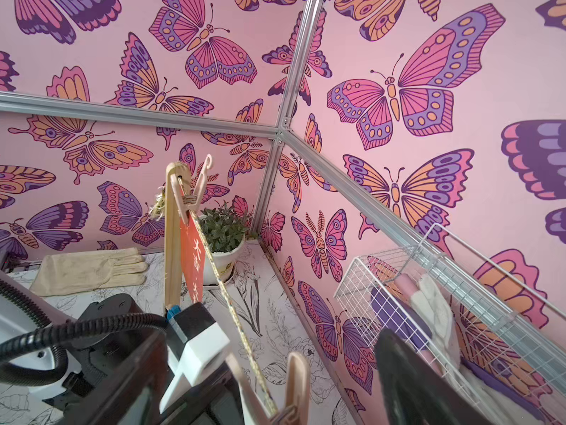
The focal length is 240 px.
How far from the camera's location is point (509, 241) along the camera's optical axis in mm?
343

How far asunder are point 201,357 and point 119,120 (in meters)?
0.57

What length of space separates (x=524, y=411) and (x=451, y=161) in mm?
297

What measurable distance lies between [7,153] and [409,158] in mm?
838

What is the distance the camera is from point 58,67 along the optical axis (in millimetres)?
461

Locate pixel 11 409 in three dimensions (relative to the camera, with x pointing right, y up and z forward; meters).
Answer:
(-0.472, -0.320, 0.397)

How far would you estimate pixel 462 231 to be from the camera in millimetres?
388

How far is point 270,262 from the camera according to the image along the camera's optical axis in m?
0.87

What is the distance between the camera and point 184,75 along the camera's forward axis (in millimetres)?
573

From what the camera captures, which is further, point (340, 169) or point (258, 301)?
point (258, 301)

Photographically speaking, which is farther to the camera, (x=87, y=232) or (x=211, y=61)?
(x=87, y=232)

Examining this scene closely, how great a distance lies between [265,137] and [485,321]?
639 mm

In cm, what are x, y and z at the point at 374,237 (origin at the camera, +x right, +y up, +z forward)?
(19.5, -4.9, 52.6)

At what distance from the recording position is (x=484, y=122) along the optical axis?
358 millimetres

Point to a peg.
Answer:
(293, 379)

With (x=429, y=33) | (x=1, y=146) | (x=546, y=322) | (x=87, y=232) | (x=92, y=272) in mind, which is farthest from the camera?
(x=87, y=232)

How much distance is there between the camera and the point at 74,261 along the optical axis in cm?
62.7

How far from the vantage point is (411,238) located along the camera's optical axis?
413mm
